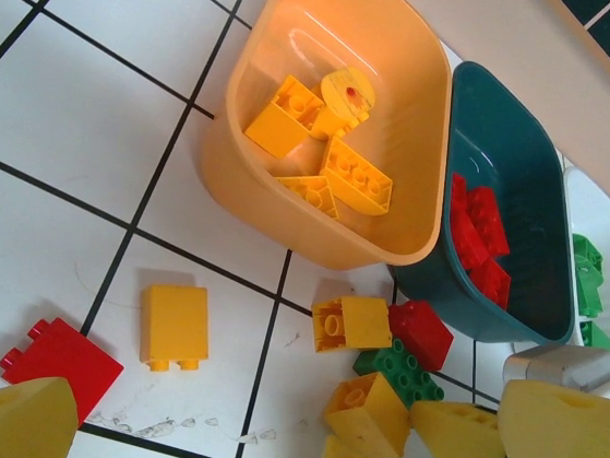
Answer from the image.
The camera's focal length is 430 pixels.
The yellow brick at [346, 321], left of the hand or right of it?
Right
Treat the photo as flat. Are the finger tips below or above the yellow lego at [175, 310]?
Below
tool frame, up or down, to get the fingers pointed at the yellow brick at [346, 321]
Down
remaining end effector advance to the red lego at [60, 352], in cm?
7.8 centimeters
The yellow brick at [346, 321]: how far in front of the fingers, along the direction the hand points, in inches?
5.7 inches
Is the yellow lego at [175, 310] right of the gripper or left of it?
Left
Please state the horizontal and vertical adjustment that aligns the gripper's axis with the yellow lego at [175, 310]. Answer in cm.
5.6 centimeters left and 5.8 centimeters down
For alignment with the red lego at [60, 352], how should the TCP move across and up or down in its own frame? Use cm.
9.8 centimeters left and 5.4 centimeters down
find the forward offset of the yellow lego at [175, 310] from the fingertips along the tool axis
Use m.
0.114 meters
